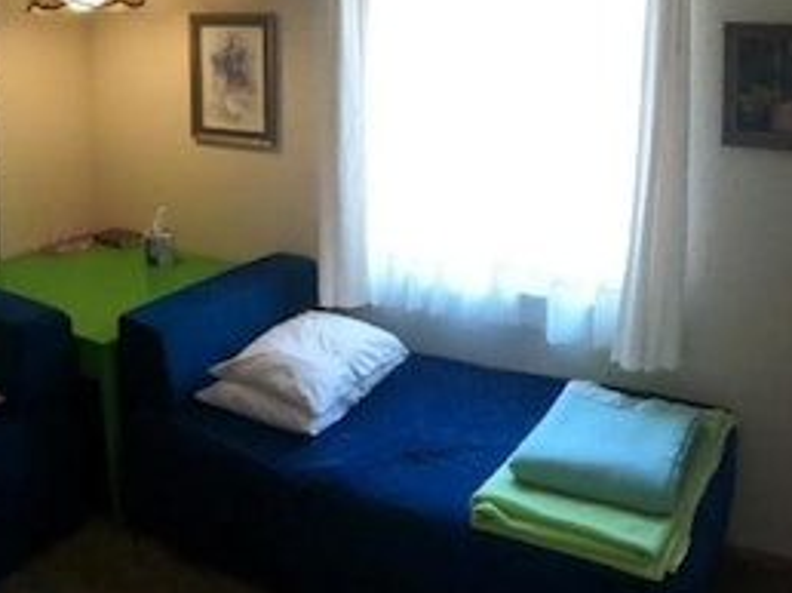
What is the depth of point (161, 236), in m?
3.89
